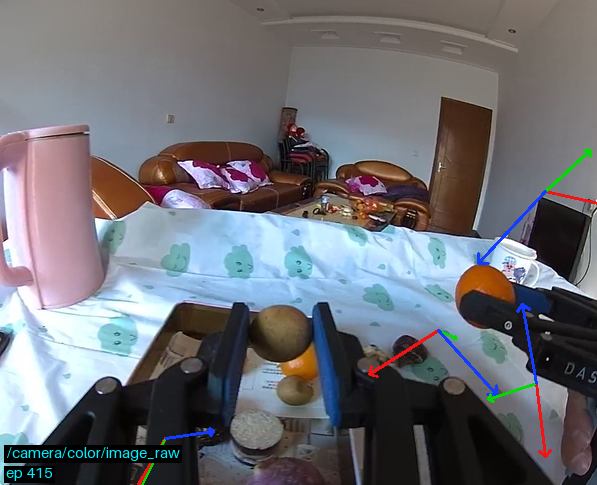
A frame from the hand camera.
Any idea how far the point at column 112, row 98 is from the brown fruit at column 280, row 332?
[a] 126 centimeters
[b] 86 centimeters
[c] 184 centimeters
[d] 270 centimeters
d
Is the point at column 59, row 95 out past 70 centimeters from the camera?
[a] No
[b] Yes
b
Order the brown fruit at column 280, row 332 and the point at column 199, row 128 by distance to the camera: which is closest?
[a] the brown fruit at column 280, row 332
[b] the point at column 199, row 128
a
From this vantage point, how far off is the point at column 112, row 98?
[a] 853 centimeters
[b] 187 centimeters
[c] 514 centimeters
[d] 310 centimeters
b
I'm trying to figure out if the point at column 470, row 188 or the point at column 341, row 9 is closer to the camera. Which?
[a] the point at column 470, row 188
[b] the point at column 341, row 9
b
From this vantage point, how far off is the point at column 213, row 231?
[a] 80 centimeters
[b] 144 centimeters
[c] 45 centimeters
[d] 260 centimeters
c
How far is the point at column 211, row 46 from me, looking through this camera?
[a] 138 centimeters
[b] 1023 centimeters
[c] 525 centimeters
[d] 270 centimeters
d
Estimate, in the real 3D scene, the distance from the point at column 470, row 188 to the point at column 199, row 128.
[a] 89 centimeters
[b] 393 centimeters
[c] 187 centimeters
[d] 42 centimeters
b
